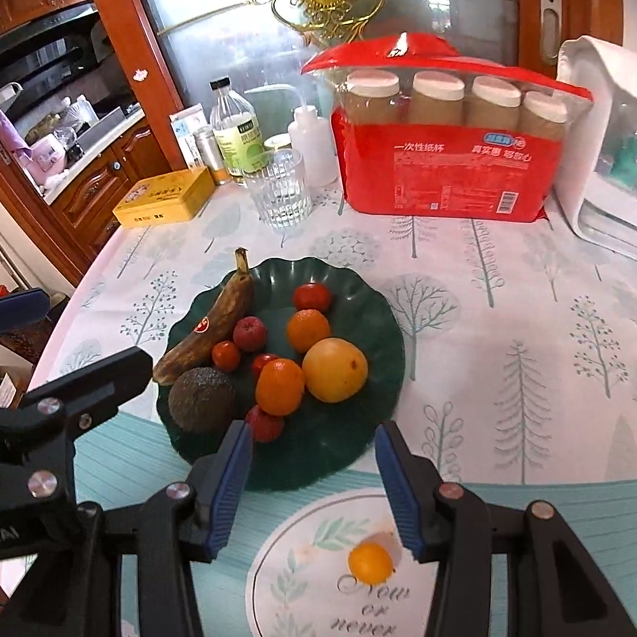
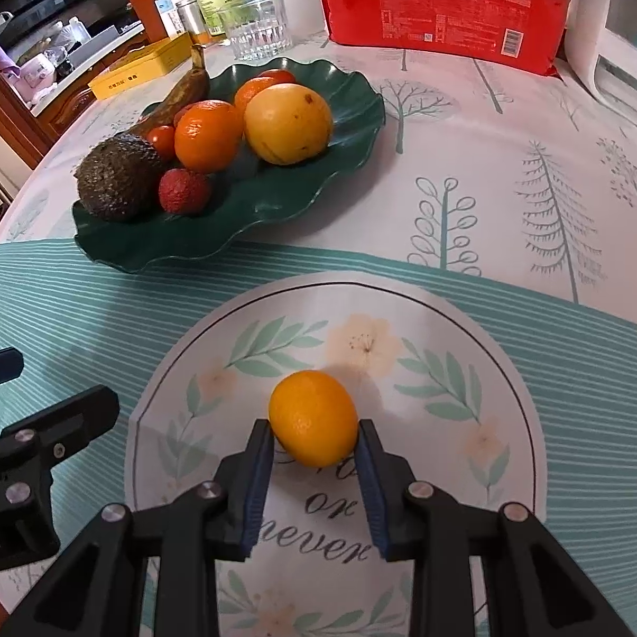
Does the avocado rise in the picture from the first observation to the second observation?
yes
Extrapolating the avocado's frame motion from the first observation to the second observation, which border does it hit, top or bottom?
top
